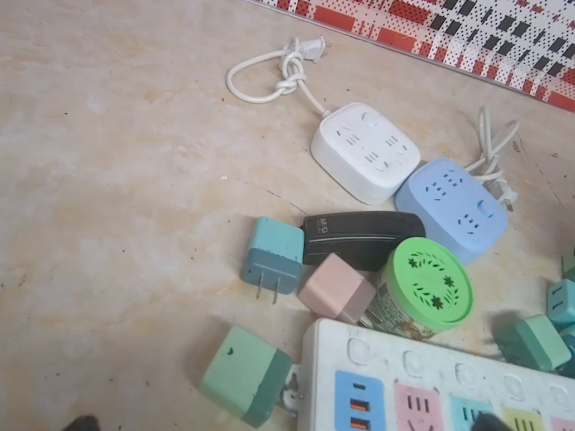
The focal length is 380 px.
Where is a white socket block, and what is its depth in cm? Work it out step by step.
Location: (360, 147)
Edges: (325, 118), (400, 184)
Size in the image = √((400 − 325)² + (184 − 118)²) = 100 px
Actual size ≈ 9.7 cm
Depth = focal length × actual size ÷ size in the image = 380 × 9.7 ÷ 100 = 36.9 cm
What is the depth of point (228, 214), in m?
0.318
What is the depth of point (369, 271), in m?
0.319
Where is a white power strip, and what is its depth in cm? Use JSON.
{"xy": [394, 396], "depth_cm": 24.4}
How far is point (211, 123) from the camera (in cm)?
37.3
